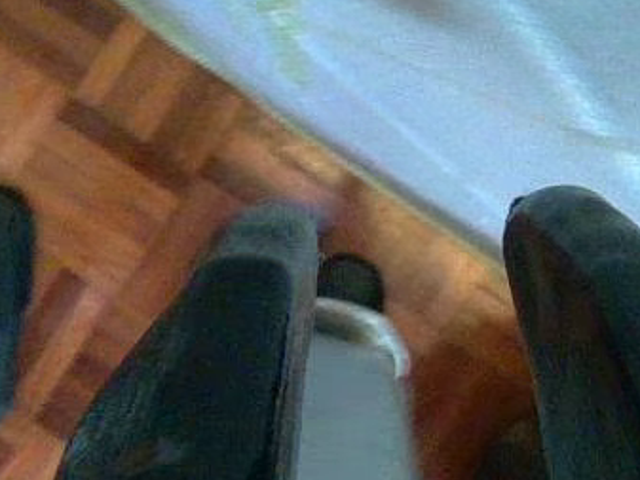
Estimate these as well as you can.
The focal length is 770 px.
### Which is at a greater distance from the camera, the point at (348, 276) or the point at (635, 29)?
The point at (348, 276).

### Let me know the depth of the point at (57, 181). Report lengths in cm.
69.9 cm.

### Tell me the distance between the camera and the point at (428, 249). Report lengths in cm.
67.8 cm.

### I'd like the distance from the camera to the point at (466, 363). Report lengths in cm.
68.7 cm.

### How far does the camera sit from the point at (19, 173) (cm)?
69.9 cm.

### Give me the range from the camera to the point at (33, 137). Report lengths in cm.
69.5 cm.

